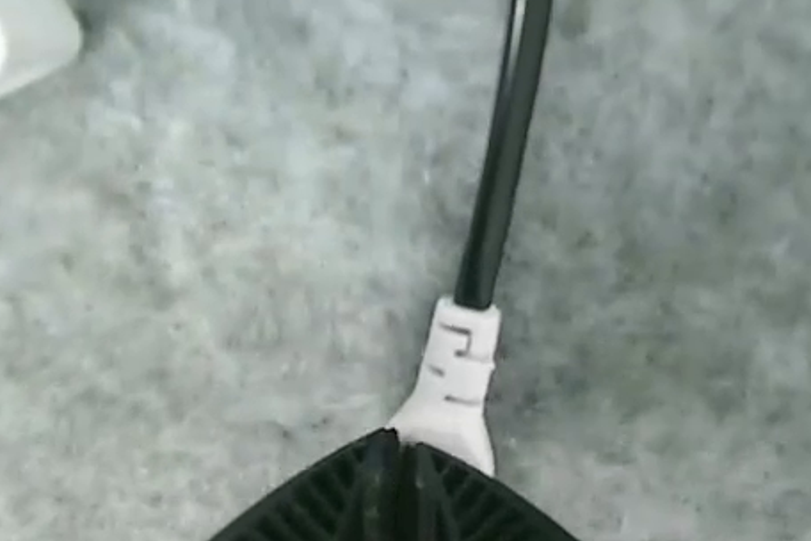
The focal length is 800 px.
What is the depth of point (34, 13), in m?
0.092
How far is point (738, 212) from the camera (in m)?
0.110
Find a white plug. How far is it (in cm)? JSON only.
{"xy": [456, 371], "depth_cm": 11.8}
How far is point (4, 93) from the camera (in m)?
0.099
